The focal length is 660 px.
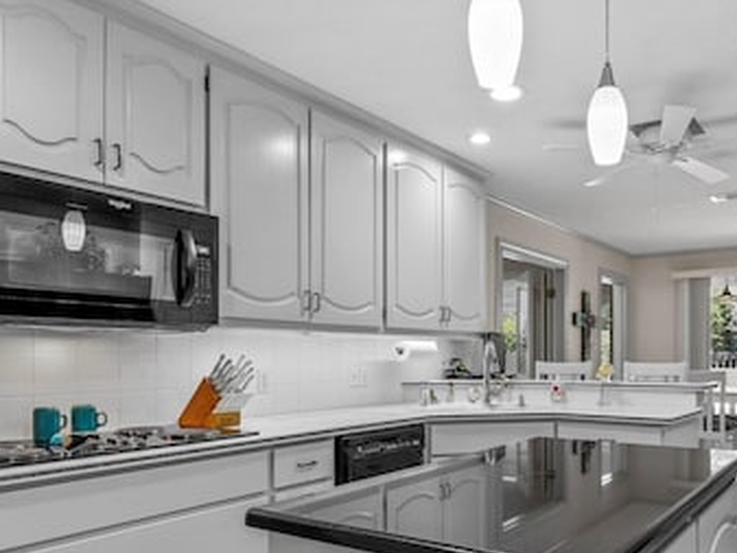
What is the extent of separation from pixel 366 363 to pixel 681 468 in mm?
2500

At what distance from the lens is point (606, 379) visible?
4092 millimetres

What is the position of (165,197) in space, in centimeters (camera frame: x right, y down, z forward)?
(-72, -28, 263)

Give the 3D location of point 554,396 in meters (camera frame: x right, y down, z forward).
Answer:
(1.11, 0.71, 3.78)

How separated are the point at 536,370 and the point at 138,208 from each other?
11.5 feet

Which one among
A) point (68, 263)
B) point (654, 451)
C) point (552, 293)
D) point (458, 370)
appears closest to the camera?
point (654, 451)

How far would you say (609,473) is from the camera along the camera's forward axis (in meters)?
1.51

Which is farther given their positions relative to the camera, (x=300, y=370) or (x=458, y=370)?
(x=458, y=370)

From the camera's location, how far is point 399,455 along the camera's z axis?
3.01 m

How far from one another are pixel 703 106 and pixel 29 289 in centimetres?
294

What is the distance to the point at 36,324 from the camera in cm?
222

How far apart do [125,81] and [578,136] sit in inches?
89.1

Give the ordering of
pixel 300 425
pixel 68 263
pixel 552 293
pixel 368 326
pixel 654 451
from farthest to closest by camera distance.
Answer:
pixel 552 293 → pixel 368 326 → pixel 300 425 → pixel 68 263 → pixel 654 451

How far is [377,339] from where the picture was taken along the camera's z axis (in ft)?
13.0

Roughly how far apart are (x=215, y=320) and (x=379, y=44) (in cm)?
125

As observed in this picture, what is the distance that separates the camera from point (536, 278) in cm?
603

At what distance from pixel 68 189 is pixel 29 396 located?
2.47 feet

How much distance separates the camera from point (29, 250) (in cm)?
221

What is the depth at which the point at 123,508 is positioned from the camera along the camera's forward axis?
2028 millimetres

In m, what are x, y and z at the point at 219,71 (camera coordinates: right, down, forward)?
(-0.56, -0.80, 2.87)

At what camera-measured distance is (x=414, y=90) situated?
125 inches

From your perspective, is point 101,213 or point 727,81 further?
point 727,81

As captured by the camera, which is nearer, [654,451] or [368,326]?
[654,451]
